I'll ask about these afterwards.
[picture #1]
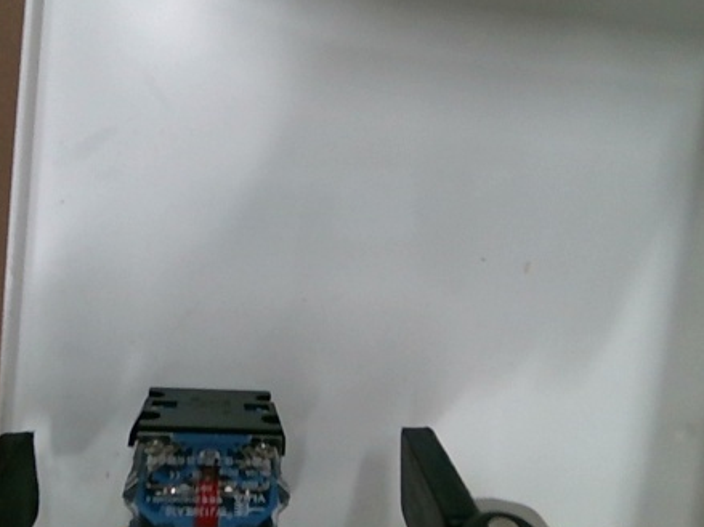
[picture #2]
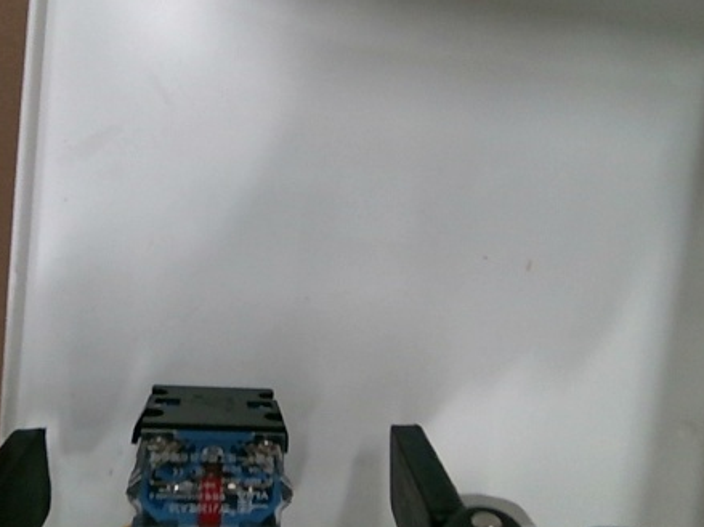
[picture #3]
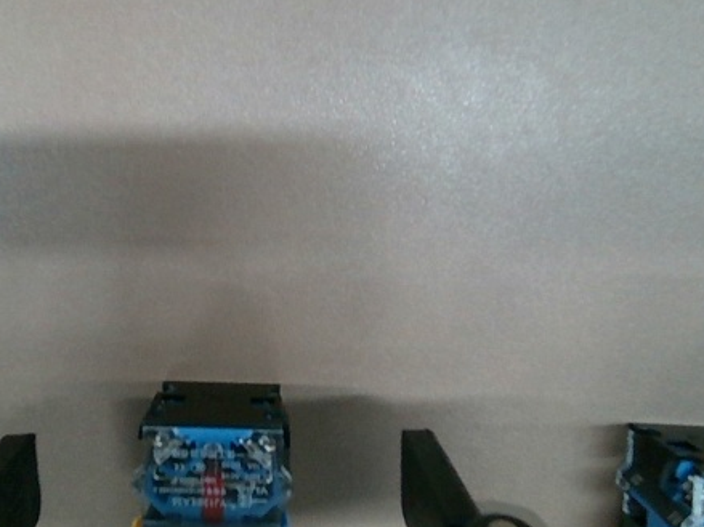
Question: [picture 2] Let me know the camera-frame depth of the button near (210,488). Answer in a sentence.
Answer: The button near (210,488) sits about 137 millimetres away.

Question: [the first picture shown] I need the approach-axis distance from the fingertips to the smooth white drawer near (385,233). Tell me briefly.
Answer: About 8 millimetres along the axis.

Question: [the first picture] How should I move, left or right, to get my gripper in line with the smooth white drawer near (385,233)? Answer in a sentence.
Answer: It's right for the smooth white drawer near (385,233).

